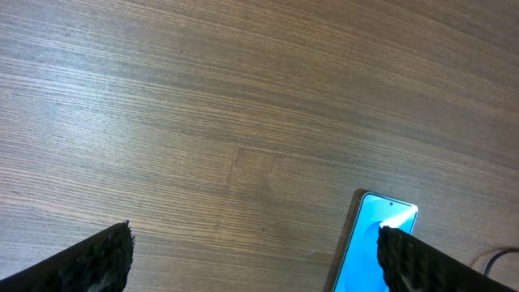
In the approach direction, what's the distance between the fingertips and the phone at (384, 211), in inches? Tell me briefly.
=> 6.1 inches in the pointing direction.
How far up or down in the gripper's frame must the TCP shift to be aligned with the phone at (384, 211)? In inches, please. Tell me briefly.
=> You'd move 4.6 inches down.
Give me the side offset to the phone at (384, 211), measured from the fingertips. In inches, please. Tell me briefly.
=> About 5.4 inches right, I think.
